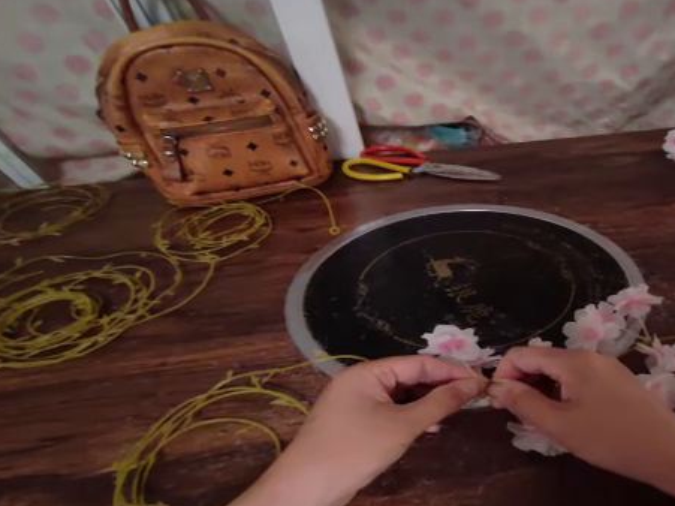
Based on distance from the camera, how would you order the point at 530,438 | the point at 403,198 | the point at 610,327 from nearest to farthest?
the point at 530,438 < the point at 610,327 < the point at 403,198

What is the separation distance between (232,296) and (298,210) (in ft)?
0.56

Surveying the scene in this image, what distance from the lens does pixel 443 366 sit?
277 mm

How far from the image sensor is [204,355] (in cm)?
40.3

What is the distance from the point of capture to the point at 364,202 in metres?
0.57

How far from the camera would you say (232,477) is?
1.000ft

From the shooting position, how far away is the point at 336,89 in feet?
2.04

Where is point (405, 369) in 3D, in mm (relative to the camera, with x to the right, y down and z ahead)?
(41, 95, 276)

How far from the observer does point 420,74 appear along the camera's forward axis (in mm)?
723

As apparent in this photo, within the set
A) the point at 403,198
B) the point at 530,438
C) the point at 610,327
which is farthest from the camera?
the point at 403,198

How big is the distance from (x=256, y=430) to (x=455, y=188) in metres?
0.40

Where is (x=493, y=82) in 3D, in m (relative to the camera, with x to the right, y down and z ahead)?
(0.236, -0.337, 0.713)

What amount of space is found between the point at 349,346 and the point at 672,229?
1.162 feet

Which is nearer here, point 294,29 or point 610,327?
point 610,327

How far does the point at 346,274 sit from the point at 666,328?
11.38 inches

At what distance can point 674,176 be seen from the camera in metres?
0.49

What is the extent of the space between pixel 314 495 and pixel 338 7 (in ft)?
2.36

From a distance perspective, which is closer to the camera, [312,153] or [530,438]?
[530,438]

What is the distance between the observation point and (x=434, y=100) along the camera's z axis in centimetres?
70.4

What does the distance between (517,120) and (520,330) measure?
1.968ft

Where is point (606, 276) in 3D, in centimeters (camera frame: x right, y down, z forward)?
(23.7, 2.5, 37.3)

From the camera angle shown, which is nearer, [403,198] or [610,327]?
[610,327]

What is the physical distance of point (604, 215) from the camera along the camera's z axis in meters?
0.46
